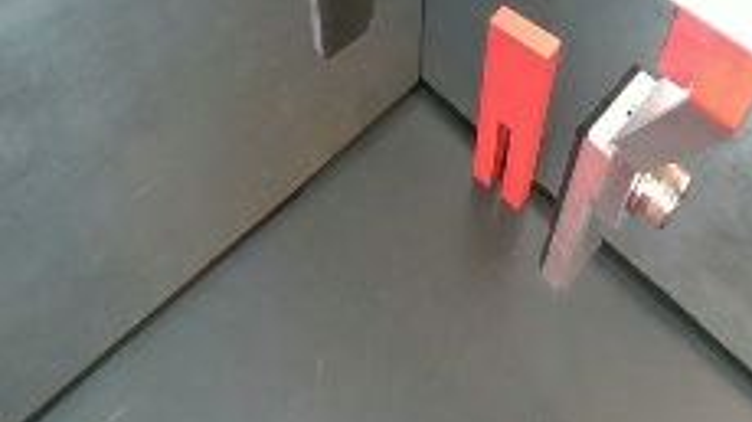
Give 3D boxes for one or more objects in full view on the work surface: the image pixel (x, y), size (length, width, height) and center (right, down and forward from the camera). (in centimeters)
red wooden block: [521, 60]; [4.2, 2.4, 10.1]; [8.9, -4.0, 32.7] cm

